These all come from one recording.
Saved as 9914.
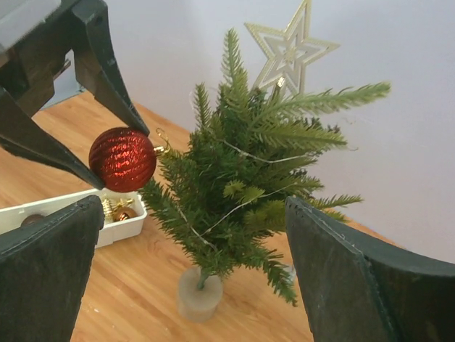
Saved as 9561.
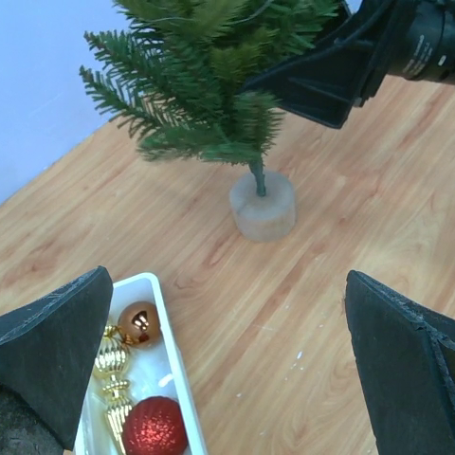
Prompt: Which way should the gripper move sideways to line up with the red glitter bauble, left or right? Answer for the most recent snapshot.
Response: left

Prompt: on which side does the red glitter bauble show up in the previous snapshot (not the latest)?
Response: left

